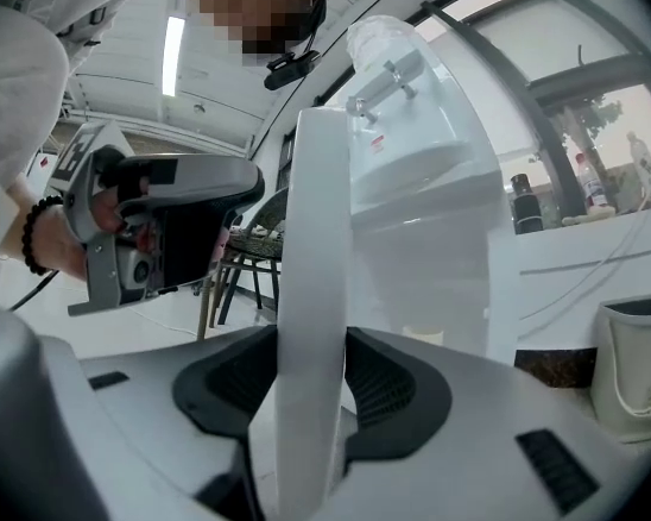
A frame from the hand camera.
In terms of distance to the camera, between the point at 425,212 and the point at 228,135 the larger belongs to the point at 228,135.
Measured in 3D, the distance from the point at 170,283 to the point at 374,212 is 30.0 cm.
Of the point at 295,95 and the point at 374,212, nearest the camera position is the point at 374,212.
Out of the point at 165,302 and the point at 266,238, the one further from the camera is the point at 165,302.
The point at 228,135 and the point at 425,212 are 388.0 cm apart.
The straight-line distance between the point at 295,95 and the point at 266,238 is 245.8 cm.
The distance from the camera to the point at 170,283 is 12.4 cm.
